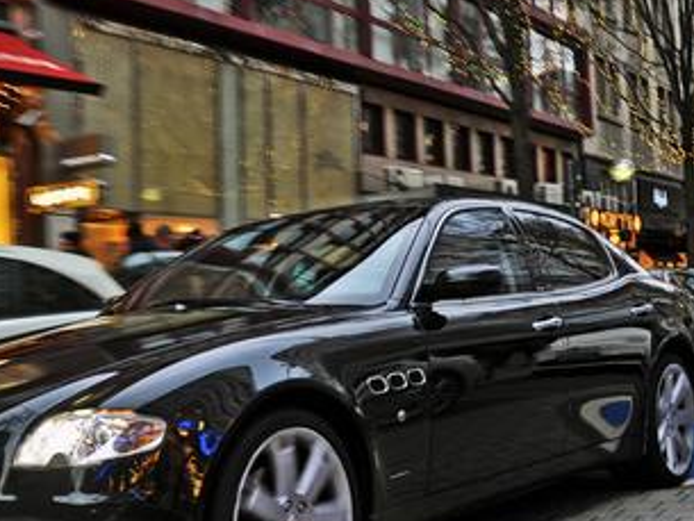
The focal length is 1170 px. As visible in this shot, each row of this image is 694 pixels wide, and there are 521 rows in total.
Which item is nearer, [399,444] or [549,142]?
[399,444]

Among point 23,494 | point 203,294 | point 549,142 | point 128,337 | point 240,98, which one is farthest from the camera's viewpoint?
point 549,142

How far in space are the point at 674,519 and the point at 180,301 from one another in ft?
7.88

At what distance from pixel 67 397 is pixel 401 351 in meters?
1.35

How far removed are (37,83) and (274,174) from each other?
25.4 feet

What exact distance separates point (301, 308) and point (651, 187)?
1578 inches

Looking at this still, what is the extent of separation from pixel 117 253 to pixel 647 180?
1169 inches

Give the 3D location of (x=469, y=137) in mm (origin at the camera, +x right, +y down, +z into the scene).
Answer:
(2974, -3008, 29505)

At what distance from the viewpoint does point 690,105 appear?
23.8 meters

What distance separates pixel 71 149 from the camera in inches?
656

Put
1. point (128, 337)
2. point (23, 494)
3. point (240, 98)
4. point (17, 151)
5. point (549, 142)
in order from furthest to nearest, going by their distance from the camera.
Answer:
1. point (549, 142)
2. point (240, 98)
3. point (17, 151)
4. point (128, 337)
5. point (23, 494)

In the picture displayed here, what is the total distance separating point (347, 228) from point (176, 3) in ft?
48.4

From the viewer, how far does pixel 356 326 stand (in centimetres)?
416

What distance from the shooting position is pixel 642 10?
72.4 feet

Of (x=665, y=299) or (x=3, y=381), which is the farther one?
(x=665, y=299)

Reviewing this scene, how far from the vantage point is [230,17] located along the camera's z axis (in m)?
20.2

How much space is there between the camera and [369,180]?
80.6 feet

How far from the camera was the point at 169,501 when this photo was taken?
3.27m

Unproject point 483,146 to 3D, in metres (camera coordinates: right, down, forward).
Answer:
(3.42, -2.87, 30.50)

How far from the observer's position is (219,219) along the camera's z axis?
790 inches

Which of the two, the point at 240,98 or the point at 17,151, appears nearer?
the point at 17,151

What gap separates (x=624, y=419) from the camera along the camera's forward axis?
574cm

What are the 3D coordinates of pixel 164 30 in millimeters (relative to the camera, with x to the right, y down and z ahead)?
(-2959, -3739, 18951)
